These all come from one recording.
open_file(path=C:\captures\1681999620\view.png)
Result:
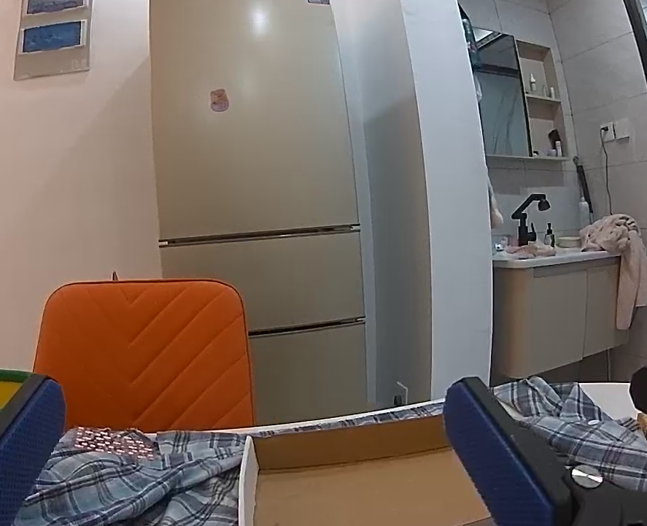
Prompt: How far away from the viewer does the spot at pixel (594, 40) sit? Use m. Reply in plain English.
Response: 1.75 metres from the camera.

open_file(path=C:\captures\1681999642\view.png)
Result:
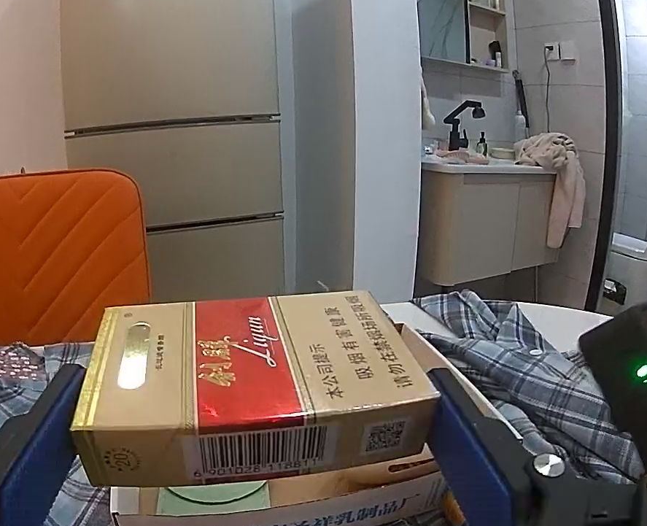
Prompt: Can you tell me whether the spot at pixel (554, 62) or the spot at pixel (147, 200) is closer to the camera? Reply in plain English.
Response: The spot at pixel (147, 200) is closer.

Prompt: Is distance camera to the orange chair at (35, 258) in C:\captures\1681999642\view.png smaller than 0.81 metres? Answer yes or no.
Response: yes

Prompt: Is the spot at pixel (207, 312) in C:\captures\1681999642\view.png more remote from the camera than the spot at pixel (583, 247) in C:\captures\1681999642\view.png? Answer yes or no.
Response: no

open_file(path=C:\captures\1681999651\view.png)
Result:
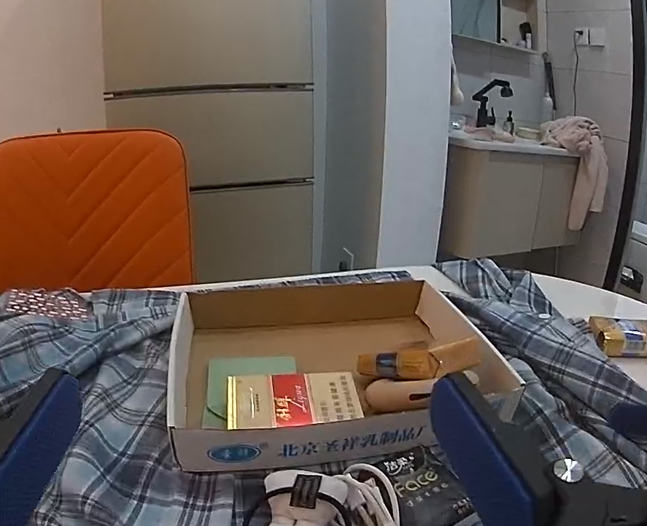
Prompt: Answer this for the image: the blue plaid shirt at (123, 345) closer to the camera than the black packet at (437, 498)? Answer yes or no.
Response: no

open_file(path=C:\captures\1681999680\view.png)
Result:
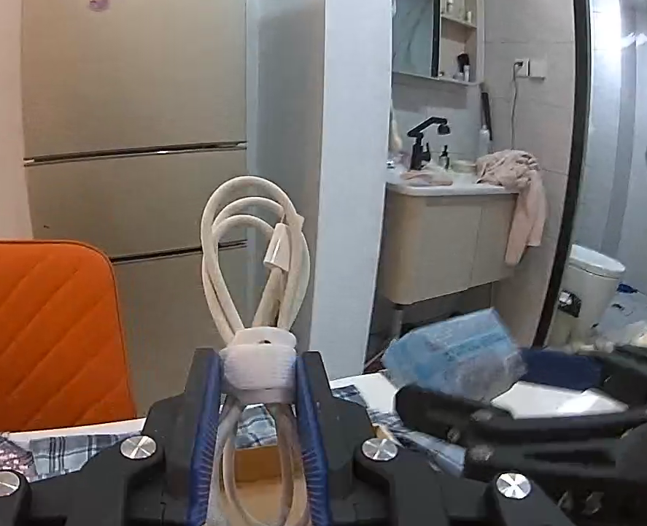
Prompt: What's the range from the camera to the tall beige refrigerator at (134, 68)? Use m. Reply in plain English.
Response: About 0.83 metres from the camera.

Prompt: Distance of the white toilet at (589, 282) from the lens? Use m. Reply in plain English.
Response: The camera is 2.14 metres from the white toilet at (589, 282).

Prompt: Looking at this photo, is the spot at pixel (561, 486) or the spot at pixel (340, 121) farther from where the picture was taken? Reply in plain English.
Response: The spot at pixel (340, 121), by depth.

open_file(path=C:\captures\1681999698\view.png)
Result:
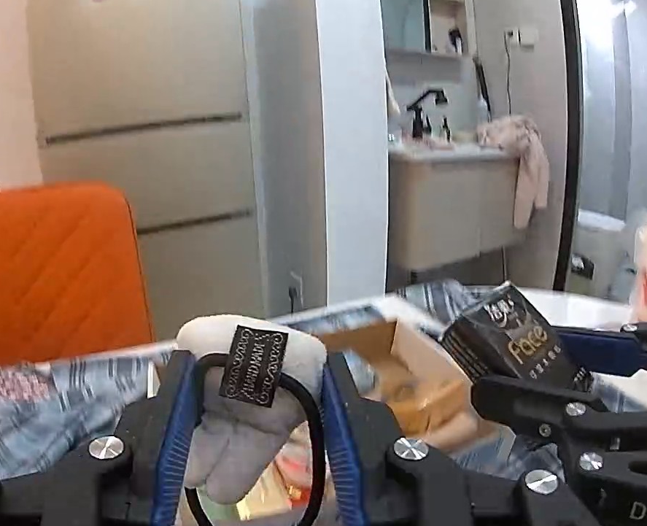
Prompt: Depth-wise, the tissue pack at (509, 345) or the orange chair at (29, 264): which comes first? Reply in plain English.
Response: The tissue pack sits closer.

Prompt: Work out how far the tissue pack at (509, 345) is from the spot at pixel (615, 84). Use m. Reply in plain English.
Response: I get 3.52 metres.

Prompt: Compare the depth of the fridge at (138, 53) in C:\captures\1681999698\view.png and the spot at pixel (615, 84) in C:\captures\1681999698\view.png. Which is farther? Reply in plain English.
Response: The spot at pixel (615, 84) in C:\captures\1681999698\view.png is the farther one.

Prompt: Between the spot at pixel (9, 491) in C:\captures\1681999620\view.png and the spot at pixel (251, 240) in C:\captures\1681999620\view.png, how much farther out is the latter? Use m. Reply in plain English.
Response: Close to 1.03 metres.

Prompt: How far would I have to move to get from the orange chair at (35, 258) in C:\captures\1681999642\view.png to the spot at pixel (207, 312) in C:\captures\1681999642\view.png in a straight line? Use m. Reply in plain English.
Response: About 0.48 metres, straight-line.

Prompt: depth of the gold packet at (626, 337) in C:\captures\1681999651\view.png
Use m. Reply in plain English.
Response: It's roughly 0.38 metres from the lens.

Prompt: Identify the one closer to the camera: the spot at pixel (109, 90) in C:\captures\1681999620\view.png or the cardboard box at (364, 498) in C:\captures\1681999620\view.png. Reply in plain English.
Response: Looks like the cardboard box at (364, 498) in C:\captures\1681999620\view.png.

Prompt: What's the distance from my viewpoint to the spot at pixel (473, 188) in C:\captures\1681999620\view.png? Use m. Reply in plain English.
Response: Estimated at 1.36 metres.

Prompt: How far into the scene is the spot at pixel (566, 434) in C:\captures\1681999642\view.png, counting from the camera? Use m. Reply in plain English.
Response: The camera is 0.28 metres from the spot at pixel (566, 434) in C:\captures\1681999642\view.png.

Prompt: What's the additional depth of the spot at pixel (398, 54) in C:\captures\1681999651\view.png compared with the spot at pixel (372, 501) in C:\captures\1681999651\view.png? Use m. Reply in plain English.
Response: 0.98 metres farther.

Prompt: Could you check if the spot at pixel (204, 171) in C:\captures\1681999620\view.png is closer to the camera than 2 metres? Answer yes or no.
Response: yes

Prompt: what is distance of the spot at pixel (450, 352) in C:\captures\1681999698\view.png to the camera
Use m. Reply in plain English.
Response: Estimated at 0.18 metres.

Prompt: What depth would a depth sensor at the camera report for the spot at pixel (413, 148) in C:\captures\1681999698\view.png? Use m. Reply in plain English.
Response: The camera is 1.53 metres from the spot at pixel (413, 148) in C:\captures\1681999698\view.png.

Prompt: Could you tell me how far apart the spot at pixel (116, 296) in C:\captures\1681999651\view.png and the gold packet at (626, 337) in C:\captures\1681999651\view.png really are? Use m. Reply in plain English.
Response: I'd say 0.54 metres.

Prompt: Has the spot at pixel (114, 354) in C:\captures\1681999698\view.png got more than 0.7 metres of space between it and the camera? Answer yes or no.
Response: no

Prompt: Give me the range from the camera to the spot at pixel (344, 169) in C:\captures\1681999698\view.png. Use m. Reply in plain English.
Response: 1.32 metres from the camera.

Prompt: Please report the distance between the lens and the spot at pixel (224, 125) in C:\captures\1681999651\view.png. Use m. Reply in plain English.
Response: It's about 1.02 metres away.

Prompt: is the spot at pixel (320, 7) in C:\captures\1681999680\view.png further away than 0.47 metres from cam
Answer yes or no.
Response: yes

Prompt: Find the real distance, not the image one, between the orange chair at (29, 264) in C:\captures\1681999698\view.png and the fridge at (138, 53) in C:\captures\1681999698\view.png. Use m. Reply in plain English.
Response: My estimate is 0.62 metres.

